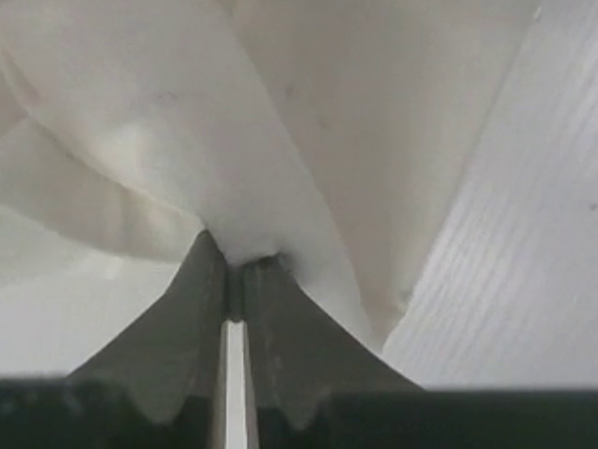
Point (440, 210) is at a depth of 27.4cm.
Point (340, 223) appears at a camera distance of 28.7cm.
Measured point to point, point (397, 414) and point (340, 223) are 25.4cm apart.
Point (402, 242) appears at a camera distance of 28.2cm.
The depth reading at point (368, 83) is 26.6cm.
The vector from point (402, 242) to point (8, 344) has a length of 20.7cm.
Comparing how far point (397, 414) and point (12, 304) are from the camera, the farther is point (12, 304).
